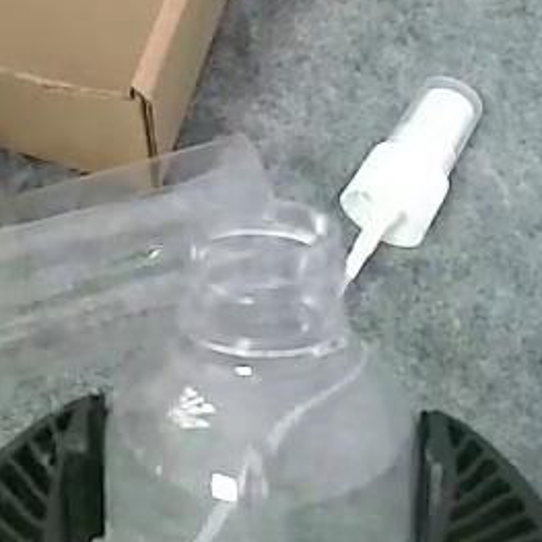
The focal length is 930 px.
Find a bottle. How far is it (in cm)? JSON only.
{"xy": [258, 448], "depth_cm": 12.6}
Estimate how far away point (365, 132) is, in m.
0.26
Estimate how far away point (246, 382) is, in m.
0.13
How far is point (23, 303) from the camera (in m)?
0.22
